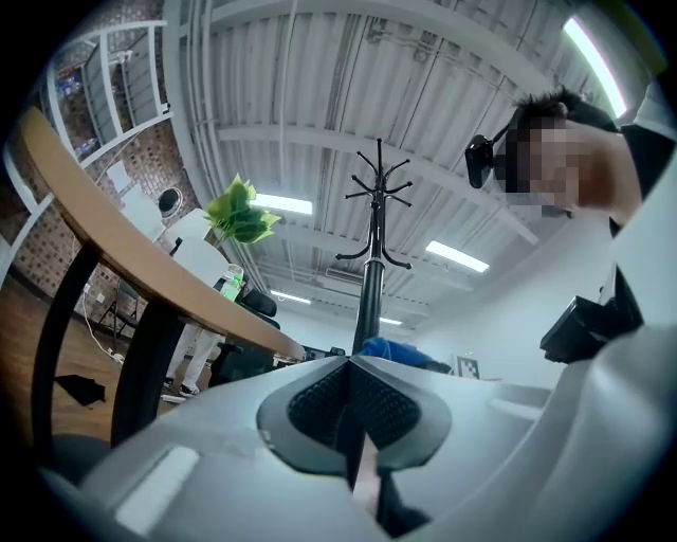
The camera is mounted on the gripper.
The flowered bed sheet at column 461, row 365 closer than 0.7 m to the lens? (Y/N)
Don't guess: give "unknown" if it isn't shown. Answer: unknown
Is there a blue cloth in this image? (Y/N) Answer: Y
